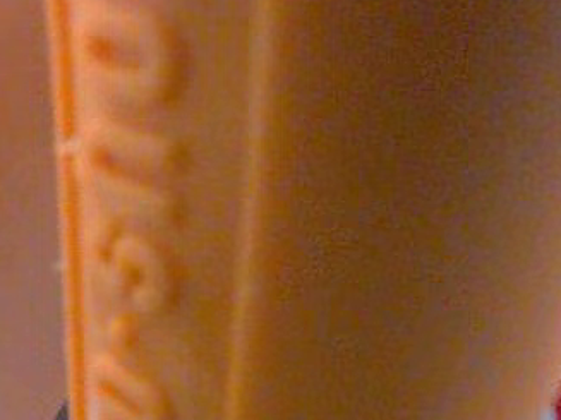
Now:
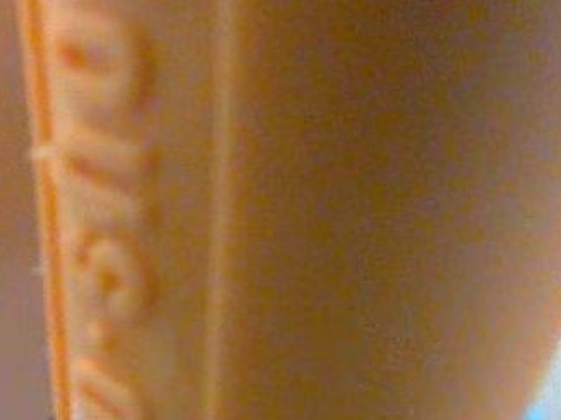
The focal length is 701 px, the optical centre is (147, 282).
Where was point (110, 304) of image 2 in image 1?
moved
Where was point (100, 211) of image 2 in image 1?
moved
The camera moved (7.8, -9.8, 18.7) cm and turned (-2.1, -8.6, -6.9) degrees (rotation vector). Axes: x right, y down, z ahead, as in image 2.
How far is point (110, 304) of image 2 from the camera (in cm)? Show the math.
In image 1: it moved, so can't triangulate
Depth ~ 6.1 cm
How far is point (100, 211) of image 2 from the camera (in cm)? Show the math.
In image 1: it moved, so can't triangulate
Depth ~ 5.8 cm
